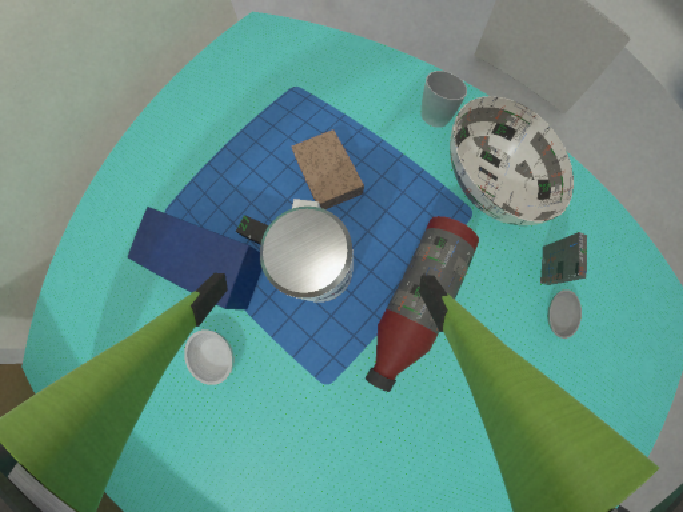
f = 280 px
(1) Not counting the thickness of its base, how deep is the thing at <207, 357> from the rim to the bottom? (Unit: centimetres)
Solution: 1.8
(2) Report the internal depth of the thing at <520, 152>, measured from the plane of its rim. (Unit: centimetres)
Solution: 7.1
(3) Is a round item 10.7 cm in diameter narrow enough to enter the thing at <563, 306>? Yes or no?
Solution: no
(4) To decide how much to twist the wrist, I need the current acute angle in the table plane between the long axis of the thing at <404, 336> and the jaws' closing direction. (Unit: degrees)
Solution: 62
